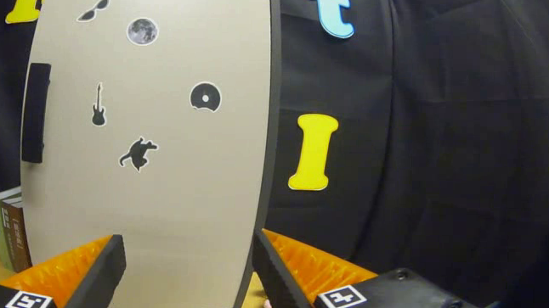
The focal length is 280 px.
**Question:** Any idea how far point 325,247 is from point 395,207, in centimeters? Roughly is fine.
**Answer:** About 31 centimeters, straight-line.

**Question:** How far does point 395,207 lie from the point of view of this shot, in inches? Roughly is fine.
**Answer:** The camera is 37 inches from point 395,207.

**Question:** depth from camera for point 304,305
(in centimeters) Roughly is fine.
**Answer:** It's roughly 9 centimeters from the lens.

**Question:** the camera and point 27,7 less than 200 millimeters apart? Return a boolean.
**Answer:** false

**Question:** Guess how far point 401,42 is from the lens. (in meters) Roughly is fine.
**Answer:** It's roughly 0.93 meters from the lens.

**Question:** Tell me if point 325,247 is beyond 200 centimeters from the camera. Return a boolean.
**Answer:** false

